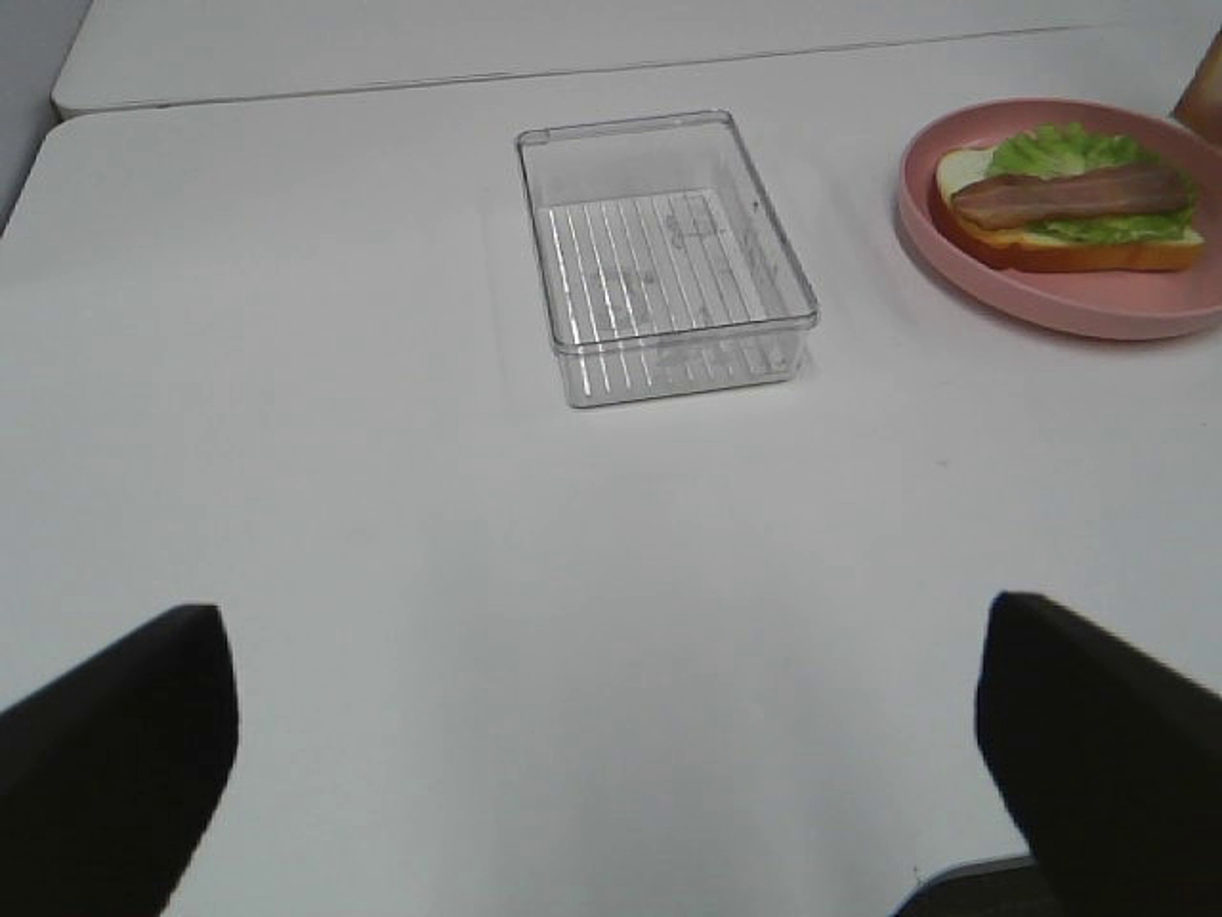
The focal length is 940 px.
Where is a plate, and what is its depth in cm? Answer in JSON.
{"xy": [1110, 304], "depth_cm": 52.5}
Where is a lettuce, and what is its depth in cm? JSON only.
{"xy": [1051, 151], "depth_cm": 58.2}
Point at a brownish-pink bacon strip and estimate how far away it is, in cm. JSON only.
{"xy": [1003, 201], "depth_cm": 53.9}
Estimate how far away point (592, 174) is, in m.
0.591
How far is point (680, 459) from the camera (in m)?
0.464
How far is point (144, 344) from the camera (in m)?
0.518
